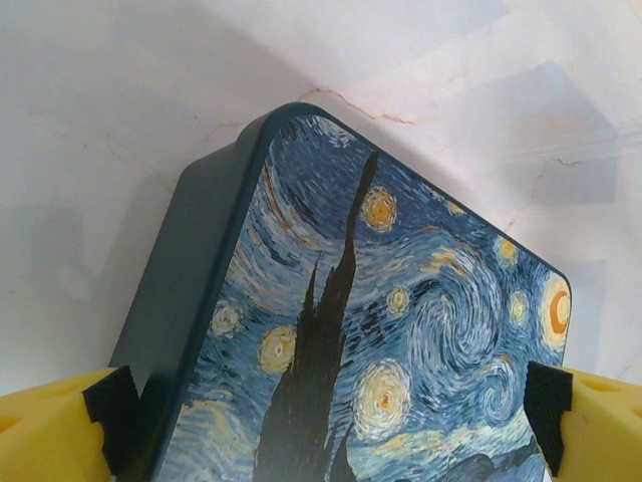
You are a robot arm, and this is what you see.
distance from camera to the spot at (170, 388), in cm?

Maybe 8.0cm.

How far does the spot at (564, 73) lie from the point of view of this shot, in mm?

It's roughly 339mm from the lens.

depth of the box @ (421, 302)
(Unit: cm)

It's roughly 12.3cm from the lens.

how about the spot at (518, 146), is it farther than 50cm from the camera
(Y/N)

N

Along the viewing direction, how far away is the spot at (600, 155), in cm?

38.7cm.

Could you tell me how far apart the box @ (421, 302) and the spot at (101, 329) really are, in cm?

It's about 11.0cm.

